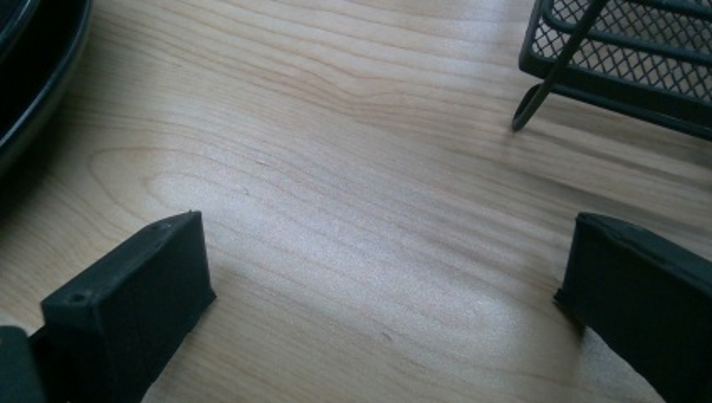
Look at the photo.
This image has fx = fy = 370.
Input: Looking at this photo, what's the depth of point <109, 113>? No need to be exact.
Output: The camera sees point <109, 113> at a depth of 12 centimetres.
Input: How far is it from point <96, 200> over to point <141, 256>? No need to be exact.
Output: The estimated distance from point <141, 256> to point <96, 200> is 6 centimetres.
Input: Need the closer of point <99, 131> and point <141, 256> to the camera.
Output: Out of point <99, 131> and point <141, 256>, closest to the camera is point <141, 256>.
